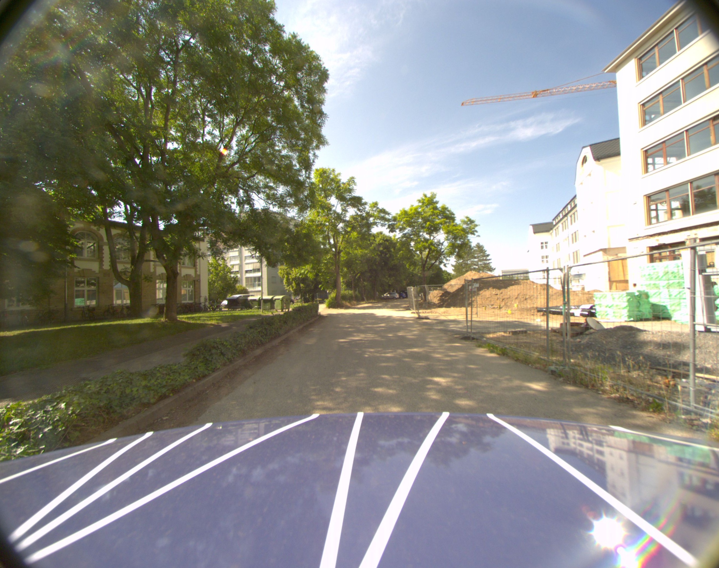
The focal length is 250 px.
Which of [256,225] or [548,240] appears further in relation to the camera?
[548,240]

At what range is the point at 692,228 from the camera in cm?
1770

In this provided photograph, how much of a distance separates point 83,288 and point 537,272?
288 feet

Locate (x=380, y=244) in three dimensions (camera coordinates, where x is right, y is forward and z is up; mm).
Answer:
(2840, 36554, 6063)

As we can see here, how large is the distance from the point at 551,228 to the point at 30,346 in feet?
295

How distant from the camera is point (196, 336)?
382 inches

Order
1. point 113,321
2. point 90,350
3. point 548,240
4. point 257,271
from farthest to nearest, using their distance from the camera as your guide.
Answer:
point 548,240, point 257,271, point 113,321, point 90,350

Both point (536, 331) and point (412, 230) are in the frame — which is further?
point (412, 230)

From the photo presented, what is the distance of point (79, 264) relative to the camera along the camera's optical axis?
60.4ft

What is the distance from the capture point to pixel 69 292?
17.9 metres

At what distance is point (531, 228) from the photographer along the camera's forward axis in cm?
7537

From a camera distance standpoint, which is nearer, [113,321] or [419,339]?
[419,339]

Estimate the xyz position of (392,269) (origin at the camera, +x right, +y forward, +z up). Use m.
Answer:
(4.94, 39.28, 2.75)

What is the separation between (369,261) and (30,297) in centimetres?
2512

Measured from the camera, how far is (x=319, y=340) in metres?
9.29

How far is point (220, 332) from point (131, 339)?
288 centimetres

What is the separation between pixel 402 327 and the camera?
1269cm

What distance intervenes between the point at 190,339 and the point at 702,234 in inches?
1215

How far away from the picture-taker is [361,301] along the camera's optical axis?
35.0 metres

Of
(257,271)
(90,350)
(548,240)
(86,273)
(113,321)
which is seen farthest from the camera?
(548,240)

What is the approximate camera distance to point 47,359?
6401mm

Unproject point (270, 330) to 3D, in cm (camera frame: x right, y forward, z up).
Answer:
(-287, 799, -137)

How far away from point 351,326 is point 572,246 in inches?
2399
